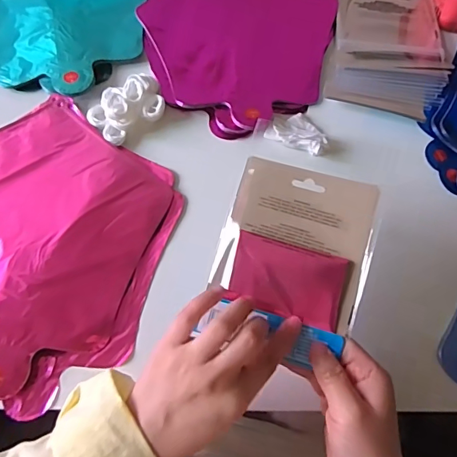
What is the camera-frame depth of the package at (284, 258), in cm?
35.6
